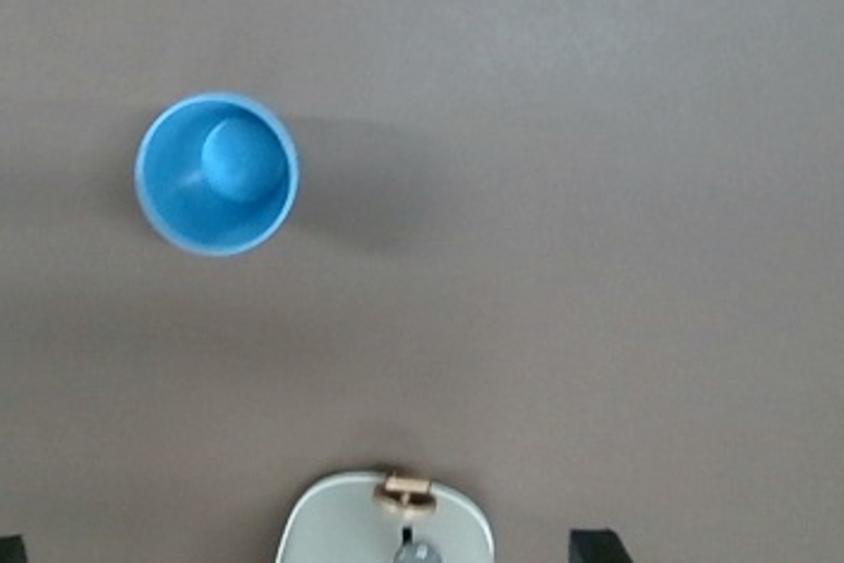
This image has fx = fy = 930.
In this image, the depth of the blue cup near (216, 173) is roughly 58.2 centimetres.
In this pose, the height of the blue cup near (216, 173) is 6.9 centimetres.
